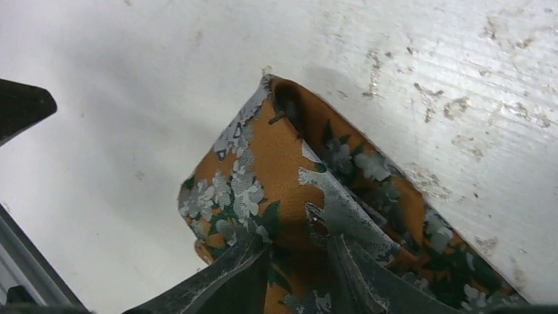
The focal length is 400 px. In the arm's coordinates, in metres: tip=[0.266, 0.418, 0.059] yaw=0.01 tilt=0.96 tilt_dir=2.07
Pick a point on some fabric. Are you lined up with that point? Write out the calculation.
Fabric: at (292, 181)
Spot straight below the gripper: (296, 240)
Error right in the picture ≈ 0.000 m
Error up in the picture ≈ 0.023 m
Picture right, in the arm's axes = (cos(yaw), sin(yaw)) = (cos(0.01), sin(0.01)) = (1.000, 0.010)
Picture up, in the arm's axes = (-sin(yaw), cos(yaw)) = (-0.010, 1.000)
Move = error right × picture right + error up × picture up = 0.000 × (1.000, 0.010) + 0.023 × (-0.010, 1.000) = (0.000, 0.023) m
Target = tip + move = (0.266, 0.418) + (0.000, 0.023) = (0.266, 0.441) m
Length of the move = √(0.000² + 0.023²) = 0.023 m
Lined up (within 0.02 m)? 0.023 ≥ 0.02, so no
